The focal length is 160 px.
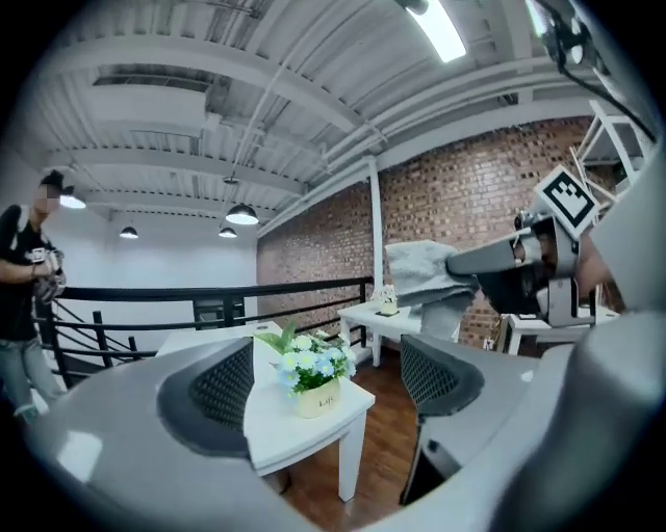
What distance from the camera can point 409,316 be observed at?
900mm

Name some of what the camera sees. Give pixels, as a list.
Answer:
- flower pot (314, 377)

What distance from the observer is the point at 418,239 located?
147.5 centimetres
